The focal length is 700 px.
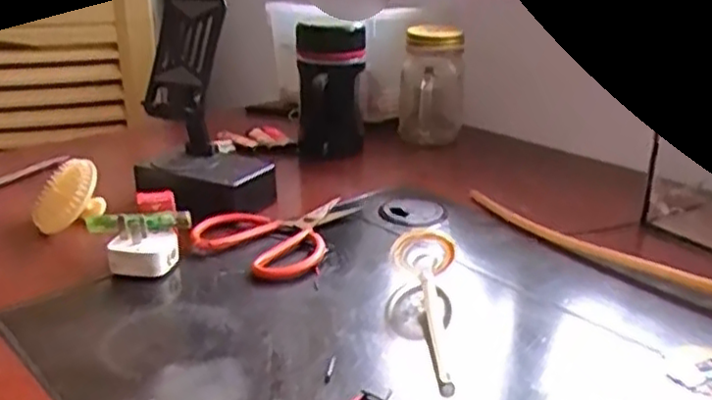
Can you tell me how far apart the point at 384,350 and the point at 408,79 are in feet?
1.390

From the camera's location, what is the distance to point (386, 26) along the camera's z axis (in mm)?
805

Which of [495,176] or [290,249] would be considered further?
[495,176]

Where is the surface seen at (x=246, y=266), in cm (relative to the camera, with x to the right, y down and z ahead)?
(-8.5, 5.1, 54.3)

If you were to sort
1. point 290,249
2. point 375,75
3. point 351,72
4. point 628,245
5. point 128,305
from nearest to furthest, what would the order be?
point 128,305, point 290,249, point 628,245, point 351,72, point 375,75

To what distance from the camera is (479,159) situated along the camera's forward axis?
841 millimetres

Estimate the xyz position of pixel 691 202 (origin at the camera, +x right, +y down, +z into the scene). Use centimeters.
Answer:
(30.0, 0.2, 62.5)

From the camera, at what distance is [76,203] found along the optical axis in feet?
1.837

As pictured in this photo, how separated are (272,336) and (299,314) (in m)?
0.034

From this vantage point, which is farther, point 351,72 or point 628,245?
point 351,72

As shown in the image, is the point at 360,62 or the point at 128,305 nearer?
the point at 128,305

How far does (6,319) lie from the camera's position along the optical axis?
501mm

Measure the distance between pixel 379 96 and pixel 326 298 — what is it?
0.403 m

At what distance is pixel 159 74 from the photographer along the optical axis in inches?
24.35

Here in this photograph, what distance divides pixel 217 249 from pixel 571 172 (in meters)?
0.478

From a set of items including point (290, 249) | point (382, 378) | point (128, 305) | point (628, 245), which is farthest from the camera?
point (628, 245)

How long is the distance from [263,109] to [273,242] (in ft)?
1.305

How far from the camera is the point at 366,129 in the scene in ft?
2.629

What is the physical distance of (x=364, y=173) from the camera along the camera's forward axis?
0.797 meters

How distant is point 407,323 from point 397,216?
6.53 inches

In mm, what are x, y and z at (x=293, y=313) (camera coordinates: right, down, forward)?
(-43, 78, 484)

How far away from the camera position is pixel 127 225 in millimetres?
522

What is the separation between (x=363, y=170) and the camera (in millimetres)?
795
